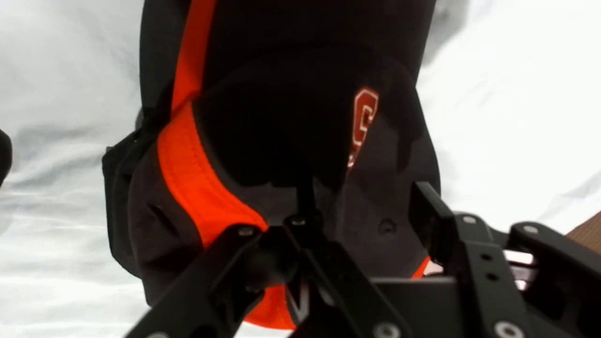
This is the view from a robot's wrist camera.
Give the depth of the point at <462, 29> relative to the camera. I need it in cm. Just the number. 21.6
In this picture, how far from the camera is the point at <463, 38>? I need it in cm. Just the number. 22.0
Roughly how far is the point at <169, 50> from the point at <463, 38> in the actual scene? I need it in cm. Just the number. 18.2
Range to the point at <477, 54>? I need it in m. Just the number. 0.226
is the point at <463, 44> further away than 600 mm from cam no
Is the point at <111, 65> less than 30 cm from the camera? yes
